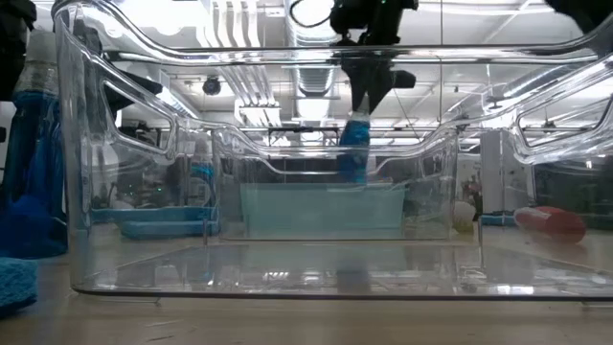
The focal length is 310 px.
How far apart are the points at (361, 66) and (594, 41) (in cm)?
32.1
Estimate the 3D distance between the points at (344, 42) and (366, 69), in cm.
6.0
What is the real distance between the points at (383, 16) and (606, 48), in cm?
31.6
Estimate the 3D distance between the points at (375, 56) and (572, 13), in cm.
27.8
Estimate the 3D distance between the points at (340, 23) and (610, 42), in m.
0.404
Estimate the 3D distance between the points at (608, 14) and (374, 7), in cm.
32.6
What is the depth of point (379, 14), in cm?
55.5
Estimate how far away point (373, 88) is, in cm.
60.6
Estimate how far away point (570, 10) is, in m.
0.442
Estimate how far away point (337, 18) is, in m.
0.604
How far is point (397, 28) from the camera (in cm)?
56.5
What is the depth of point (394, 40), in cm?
56.5
